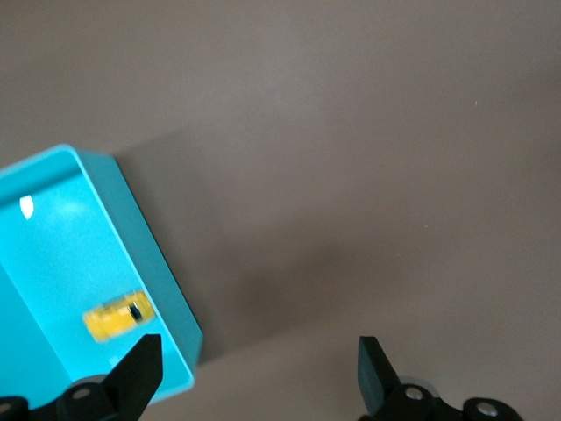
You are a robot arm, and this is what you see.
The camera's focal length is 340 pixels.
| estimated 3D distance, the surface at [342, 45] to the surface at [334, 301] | 0.357 metres |
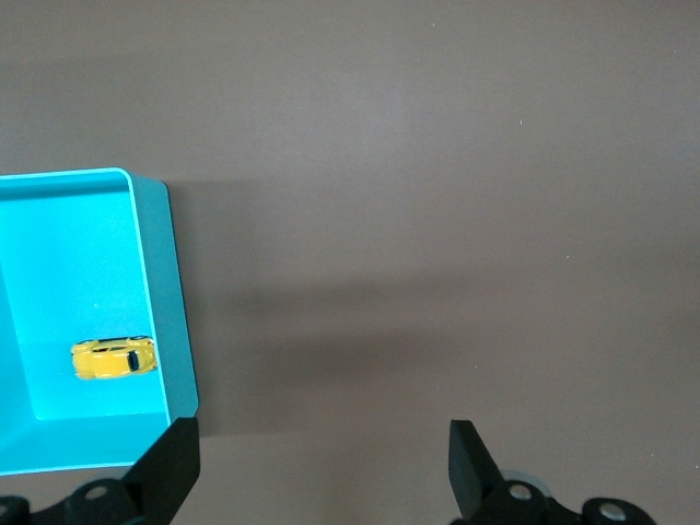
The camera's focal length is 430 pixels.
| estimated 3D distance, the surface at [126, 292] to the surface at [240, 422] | 0.226 metres |
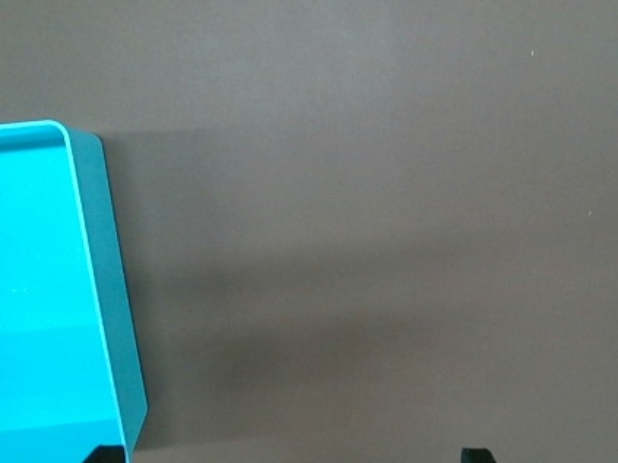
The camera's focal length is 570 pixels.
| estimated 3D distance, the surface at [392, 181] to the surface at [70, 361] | 0.384 metres |
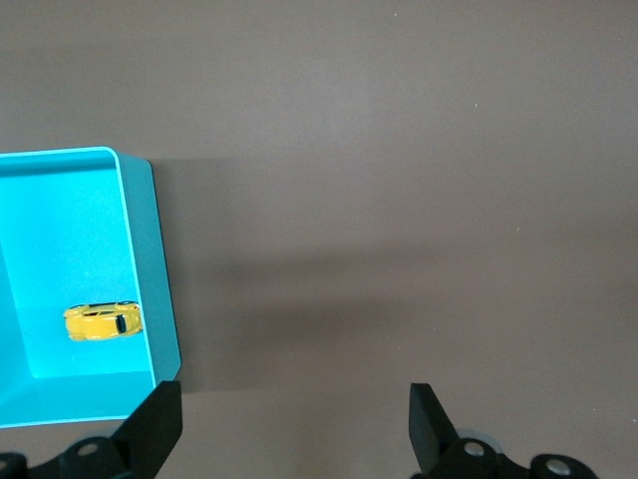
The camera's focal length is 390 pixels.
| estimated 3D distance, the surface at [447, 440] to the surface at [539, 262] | 0.499 metres |
